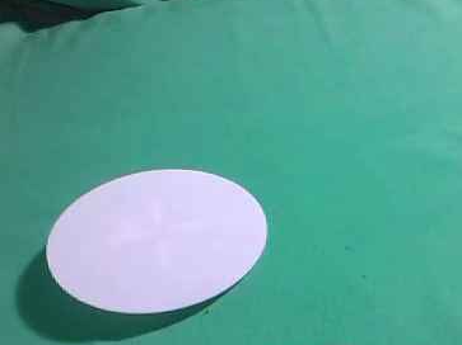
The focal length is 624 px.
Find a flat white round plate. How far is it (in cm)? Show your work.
Position in the image: (158, 240)
Edge pixels: (47, 240), (266, 240)
Span in pixels = 266 − 47 = 219 px
True span ≈ 12.2 cm
Depth = focal length × true span / span in pixels = 624 × 12.2 / 219 = 34.8 cm
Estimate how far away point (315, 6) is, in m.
0.598
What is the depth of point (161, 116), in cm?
47.3
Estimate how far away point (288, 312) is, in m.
0.302
